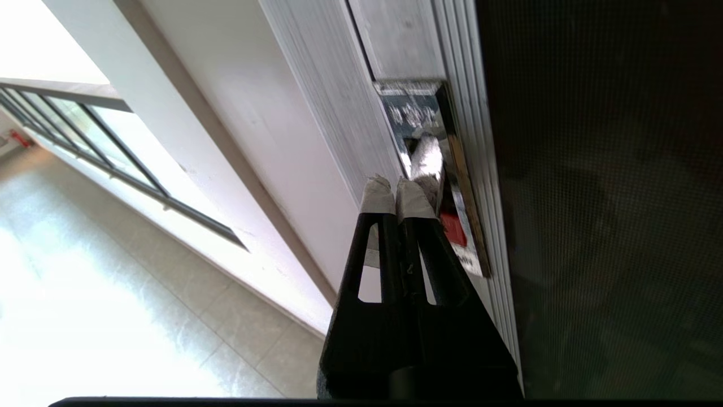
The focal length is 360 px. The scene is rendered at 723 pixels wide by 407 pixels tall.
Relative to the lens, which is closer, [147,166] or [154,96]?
[154,96]

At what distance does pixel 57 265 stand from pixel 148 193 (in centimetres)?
159.1

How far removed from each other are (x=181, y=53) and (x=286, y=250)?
1.845 ft

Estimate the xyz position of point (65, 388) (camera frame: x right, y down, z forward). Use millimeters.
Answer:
(-1697, 1058, 2077)

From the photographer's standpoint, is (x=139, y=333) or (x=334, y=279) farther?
(x=139, y=333)

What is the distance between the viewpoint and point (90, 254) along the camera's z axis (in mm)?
2980

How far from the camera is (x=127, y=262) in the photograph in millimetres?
2743

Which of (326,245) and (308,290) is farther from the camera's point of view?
(308,290)

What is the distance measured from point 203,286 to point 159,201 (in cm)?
58.5

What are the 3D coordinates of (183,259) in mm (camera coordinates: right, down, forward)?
(-1249, 396, 2560)

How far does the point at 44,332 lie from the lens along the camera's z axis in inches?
99.01

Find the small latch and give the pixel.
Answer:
(435,164)

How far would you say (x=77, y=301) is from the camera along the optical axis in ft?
8.59

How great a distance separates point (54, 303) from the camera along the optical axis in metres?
2.69

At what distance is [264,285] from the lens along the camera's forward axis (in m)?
1.74

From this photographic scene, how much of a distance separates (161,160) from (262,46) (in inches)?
49.82

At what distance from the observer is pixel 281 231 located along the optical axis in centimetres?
96.1

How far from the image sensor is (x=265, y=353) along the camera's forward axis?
179.9 centimetres
